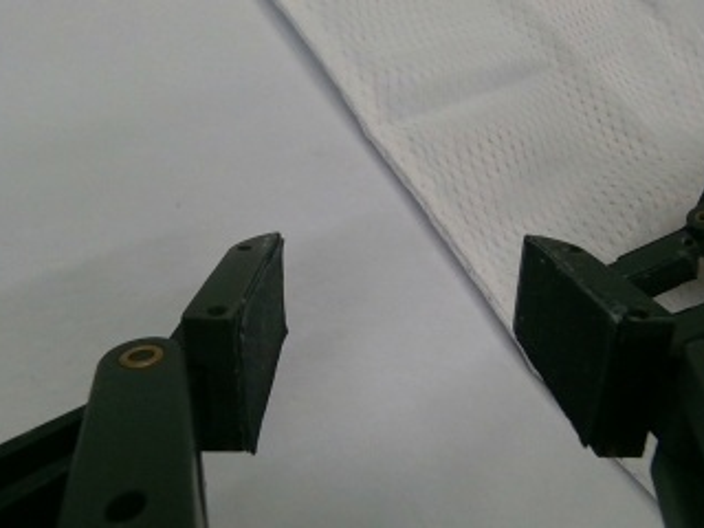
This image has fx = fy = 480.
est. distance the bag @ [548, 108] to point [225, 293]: 0.213 m
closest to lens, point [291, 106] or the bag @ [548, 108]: point [291, 106]
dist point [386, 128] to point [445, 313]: 0.081 m
